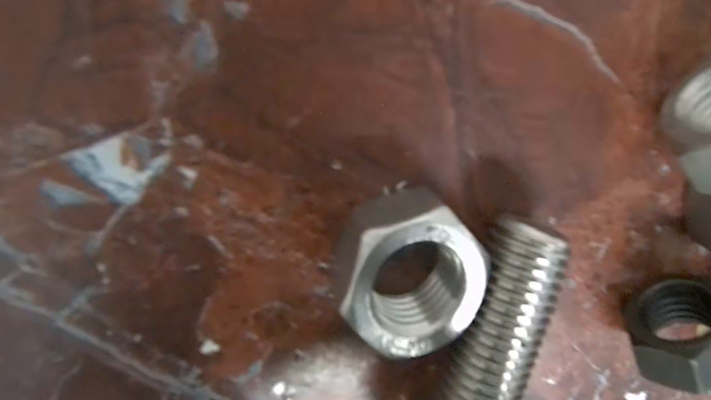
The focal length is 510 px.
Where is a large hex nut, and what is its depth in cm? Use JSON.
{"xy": [413, 322], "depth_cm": 8.9}
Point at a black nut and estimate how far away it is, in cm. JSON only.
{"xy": [693, 363], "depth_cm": 9.7}
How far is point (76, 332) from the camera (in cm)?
8.2
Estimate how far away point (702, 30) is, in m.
0.097
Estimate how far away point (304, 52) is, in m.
0.078
